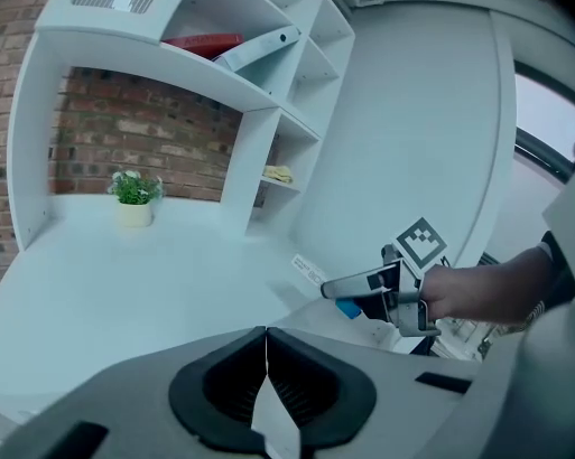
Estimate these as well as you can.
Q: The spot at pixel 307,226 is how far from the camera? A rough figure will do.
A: The spot at pixel 307,226 sits about 118 cm away.
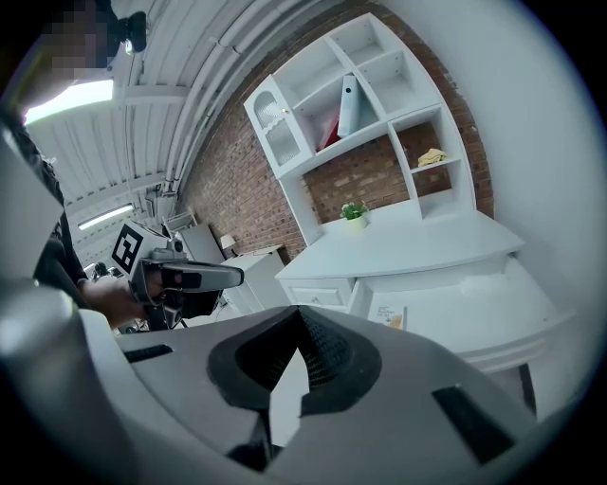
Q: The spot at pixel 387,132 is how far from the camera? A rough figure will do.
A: The spot at pixel 387,132 sits about 63 cm away.
